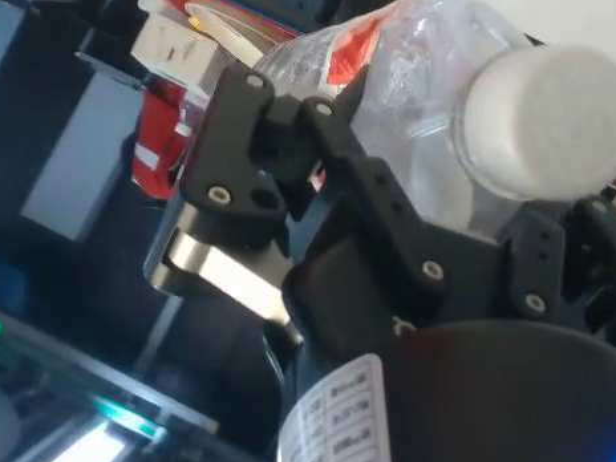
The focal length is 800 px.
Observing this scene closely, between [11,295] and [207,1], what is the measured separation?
382.8 cm

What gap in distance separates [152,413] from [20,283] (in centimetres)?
109.1

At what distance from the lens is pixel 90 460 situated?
4.133 m

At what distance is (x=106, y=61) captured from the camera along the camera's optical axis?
14.591 feet

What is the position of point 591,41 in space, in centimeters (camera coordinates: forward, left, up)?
(62.8, -22.0, 14.7)

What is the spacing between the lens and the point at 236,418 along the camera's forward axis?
4.662 metres

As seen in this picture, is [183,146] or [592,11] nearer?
[592,11]

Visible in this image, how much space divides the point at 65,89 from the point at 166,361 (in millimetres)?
1688

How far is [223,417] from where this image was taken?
4.669 meters

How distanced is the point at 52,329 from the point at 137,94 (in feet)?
4.854

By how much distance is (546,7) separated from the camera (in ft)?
1.986

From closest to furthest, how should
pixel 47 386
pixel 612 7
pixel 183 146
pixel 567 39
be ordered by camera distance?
pixel 612 7
pixel 567 39
pixel 183 146
pixel 47 386

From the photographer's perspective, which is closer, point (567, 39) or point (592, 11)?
point (592, 11)

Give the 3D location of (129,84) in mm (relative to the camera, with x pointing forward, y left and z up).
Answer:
(4532, 1004, 825)

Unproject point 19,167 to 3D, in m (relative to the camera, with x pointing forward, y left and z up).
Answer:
(4.762, 1.696, 0.371)

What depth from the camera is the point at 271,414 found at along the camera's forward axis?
4.647 m

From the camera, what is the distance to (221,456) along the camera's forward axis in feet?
14.459

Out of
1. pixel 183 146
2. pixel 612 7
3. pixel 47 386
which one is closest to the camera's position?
pixel 612 7

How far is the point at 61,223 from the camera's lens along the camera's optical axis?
486.1cm

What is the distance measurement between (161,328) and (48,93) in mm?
1519

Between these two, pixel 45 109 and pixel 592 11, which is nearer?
pixel 592 11

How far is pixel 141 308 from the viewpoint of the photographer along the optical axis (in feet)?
15.875

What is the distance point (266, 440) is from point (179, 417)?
0.528m
